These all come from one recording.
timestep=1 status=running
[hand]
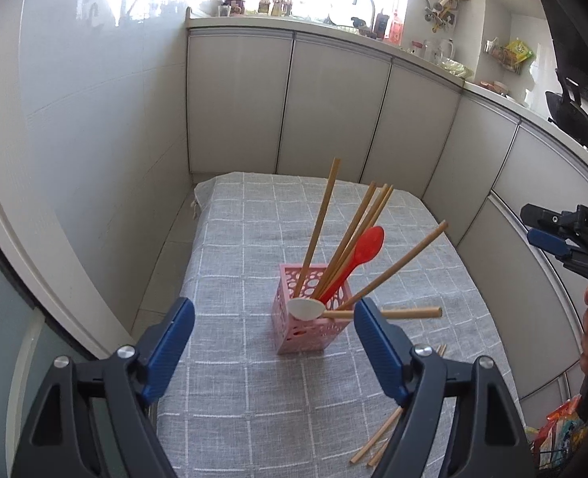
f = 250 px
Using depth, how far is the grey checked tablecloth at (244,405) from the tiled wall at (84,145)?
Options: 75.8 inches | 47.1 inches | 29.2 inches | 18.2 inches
18.2 inches
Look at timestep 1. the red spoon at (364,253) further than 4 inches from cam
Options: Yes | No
Yes
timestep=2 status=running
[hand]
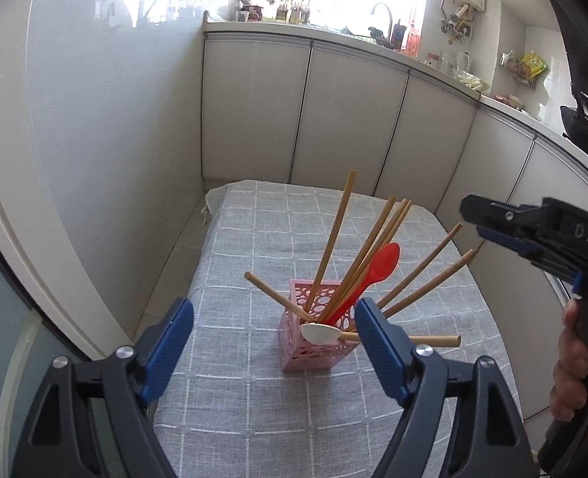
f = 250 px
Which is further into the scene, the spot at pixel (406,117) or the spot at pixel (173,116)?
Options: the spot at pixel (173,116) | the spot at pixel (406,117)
the spot at pixel (406,117)
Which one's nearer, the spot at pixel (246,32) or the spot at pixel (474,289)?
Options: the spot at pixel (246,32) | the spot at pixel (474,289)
the spot at pixel (474,289)
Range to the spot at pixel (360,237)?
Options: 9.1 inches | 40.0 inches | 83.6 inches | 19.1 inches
19.1 inches
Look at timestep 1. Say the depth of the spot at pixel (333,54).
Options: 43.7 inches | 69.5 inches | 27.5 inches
27.5 inches
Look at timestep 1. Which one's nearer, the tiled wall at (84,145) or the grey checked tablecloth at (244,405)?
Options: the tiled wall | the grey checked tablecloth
the grey checked tablecloth
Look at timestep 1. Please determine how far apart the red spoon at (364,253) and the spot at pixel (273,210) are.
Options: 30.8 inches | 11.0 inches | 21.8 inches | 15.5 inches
11.0 inches
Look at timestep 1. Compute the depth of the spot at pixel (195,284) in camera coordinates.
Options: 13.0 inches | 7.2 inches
13.0 inches
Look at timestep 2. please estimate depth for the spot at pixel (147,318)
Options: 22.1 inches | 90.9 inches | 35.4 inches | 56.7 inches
22.1 inches
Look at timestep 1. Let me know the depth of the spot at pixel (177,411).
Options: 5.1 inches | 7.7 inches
7.7 inches
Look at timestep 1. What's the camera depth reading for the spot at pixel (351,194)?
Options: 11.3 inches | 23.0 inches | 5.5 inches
23.0 inches
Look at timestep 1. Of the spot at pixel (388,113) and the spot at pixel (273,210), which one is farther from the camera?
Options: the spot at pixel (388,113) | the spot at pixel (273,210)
the spot at pixel (388,113)
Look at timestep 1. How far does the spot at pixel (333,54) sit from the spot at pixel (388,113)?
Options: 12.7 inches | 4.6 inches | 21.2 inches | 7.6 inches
12.7 inches
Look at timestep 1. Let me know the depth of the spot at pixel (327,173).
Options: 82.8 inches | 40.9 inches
40.9 inches
